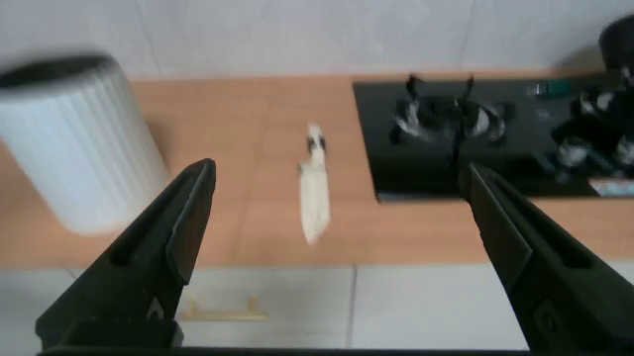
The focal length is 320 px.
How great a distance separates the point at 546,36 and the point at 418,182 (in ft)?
1.972

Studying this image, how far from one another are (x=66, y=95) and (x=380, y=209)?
39.6 cm

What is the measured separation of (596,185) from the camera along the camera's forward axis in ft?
1.595

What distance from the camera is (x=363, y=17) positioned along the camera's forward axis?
74.9 cm

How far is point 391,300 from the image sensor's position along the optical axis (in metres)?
0.484

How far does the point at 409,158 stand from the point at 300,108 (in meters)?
0.261

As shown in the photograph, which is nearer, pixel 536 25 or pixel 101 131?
pixel 101 131

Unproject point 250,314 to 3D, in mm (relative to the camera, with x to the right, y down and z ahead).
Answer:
(-99, 211, 487)

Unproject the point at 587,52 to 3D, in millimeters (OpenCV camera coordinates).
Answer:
(682, -308, 802)

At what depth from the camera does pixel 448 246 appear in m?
0.415

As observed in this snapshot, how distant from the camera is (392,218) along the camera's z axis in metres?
0.445

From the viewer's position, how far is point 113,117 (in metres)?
0.387

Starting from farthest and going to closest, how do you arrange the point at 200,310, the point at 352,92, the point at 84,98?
1. the point at 352,92
2. the point at 200,310
3. the point at 84,98

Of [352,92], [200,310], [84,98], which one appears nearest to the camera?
[84,98]

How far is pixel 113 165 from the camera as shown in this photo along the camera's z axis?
40.1cm

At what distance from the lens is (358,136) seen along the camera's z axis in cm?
59.4

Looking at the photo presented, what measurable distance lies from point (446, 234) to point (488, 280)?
0.095m

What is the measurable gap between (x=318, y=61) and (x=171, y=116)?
0.379m

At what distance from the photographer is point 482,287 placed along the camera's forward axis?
460mm

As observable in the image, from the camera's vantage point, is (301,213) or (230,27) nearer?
(301,213)

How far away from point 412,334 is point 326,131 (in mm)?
424

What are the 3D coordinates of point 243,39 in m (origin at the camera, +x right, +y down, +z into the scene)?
(-0.176, -0.333, 0.785)

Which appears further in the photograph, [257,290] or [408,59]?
[408,59]
